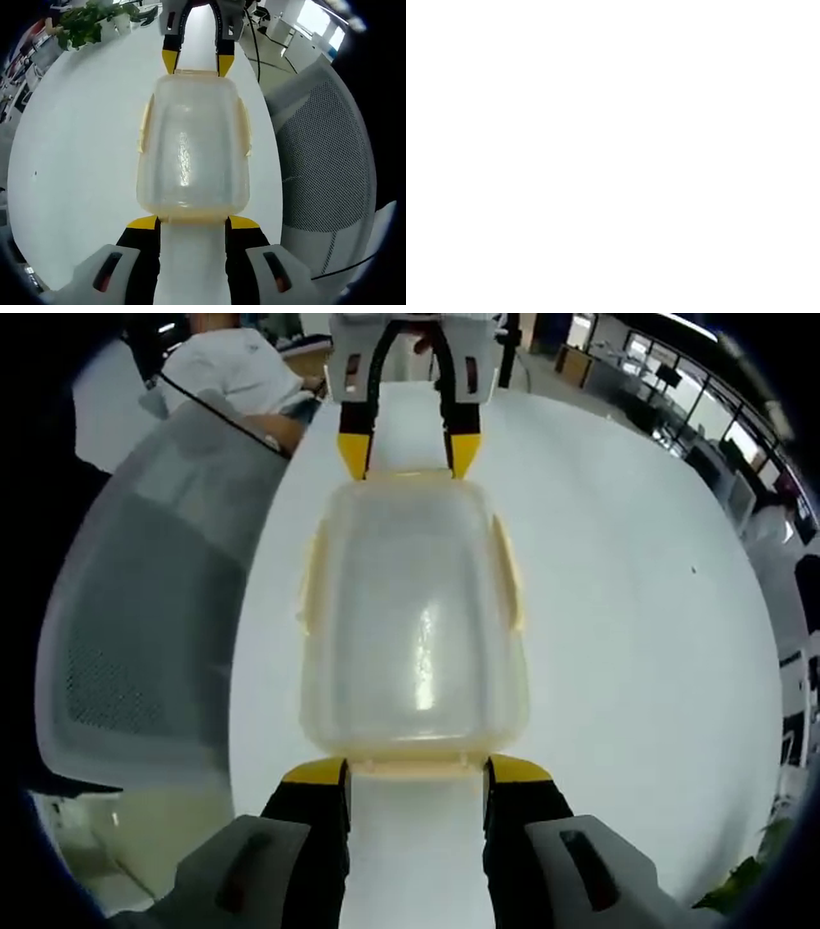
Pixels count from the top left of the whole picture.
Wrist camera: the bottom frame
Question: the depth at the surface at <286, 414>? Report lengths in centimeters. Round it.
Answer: ~48 cm

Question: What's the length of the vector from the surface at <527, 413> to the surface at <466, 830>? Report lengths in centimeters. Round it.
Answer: ~61 cm

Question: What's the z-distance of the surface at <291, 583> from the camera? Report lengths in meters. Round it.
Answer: ~0.23 m

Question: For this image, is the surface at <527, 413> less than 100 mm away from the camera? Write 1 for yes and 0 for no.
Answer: 0

